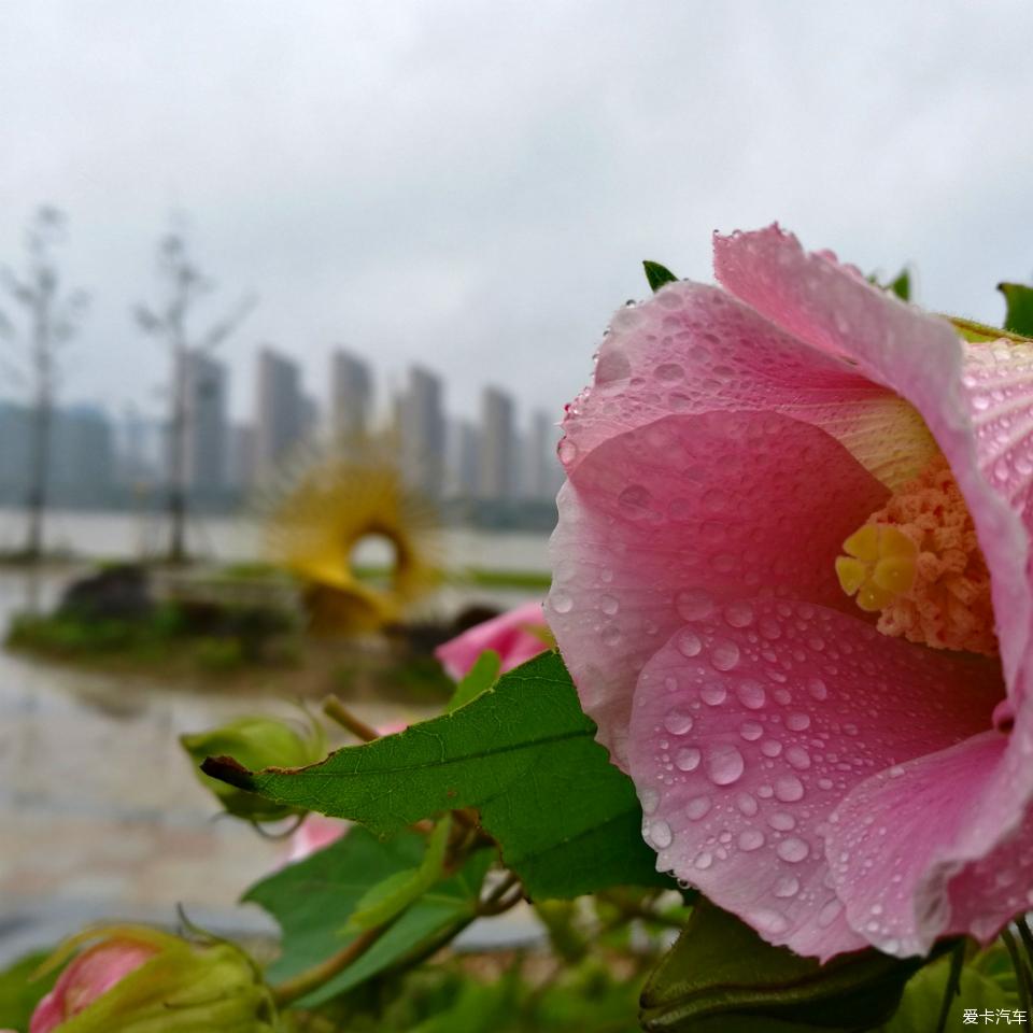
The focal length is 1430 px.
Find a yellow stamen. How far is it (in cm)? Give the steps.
Pixel: (922, 567)
Opposite edges: (896, 492), (950, 647)
Size in pixels = sqrt((950 - 896)**2 + (647 - 492)**2) = 164 px
True size ~ 2.4 cm
Depth = focal length * true size / size in pixels = 1430 * 2.4 / 164 = 20.9 cm
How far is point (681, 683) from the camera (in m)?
0.196
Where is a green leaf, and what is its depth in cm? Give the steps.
Pixel: (492, 776)
Opposite edges: (211, 760), (640, 808)
Size in pixels = sqrt((640 - 211)**2 + (808 - 760)**2) = 432 px
True size ~ 6.9 cm
Depth = focal length * true size / size in pixels = 1430 * 6.9 / 432 = 22.8 cm
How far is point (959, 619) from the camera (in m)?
0.204
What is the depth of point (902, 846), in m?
0.181
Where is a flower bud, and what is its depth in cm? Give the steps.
Pixel: (255, 758)
Opposite edges: (198, 769), (325, 745)
Size in pixels = sqrt((325 - 198)**2 + (769 - 745)**2) = 129 px
True size ~ 3.0 cm
Depth = focal length * true size / size in pixels = 1430 * 3.0 / 129 = 33.3 cm
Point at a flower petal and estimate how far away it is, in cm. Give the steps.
Pixel: (734, 375)
Opposite edges: (598, 355), (921, 423)
Size in pixels = sqrt((921 - 598)**2 + (423 - 355)**2) = 330 px
True size ~ 4.6 cm
Depth = focal length * true size / size in pixels = 1430 * 4.6 / 330 = 19.9 cm
